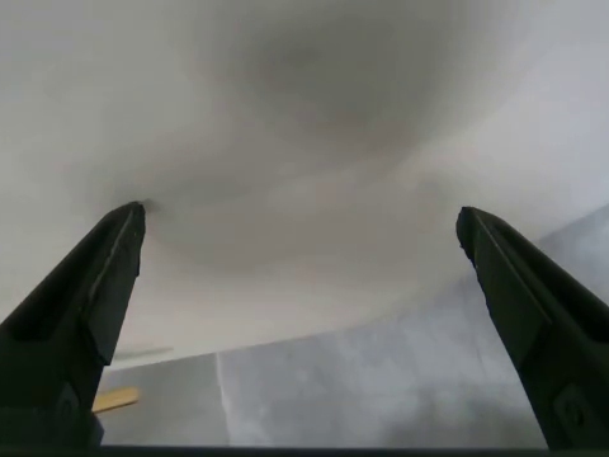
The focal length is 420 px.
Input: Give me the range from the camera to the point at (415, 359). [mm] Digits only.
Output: 703
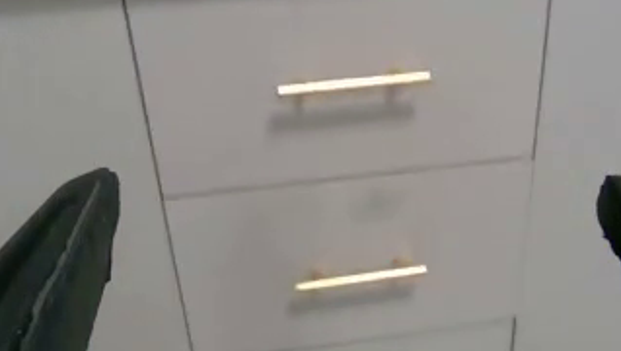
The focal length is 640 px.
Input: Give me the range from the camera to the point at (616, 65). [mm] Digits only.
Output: 692
